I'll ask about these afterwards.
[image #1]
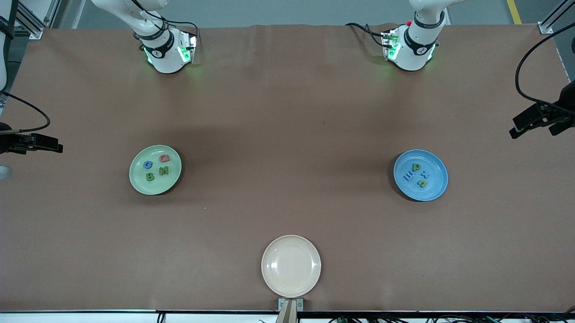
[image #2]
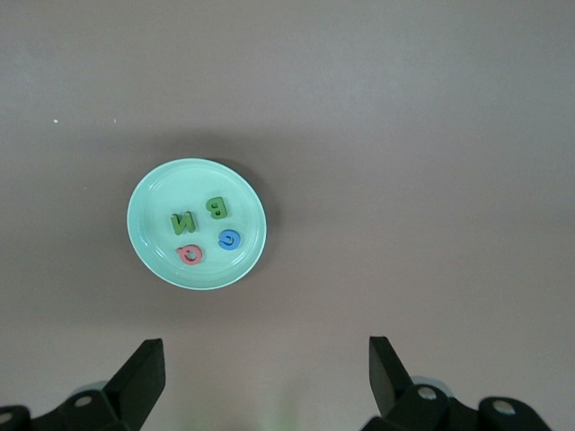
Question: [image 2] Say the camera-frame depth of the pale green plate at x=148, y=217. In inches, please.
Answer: ~20.0 inches

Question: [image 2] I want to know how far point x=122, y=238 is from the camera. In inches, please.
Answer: ~20.7 inches

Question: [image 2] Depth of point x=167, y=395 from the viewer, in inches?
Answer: ~24.2 inches

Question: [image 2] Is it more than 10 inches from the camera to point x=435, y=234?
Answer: Yes

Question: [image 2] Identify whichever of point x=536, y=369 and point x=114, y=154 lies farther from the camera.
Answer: Point x=536, y=369

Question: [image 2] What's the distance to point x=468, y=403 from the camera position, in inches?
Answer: ~24.4 inches

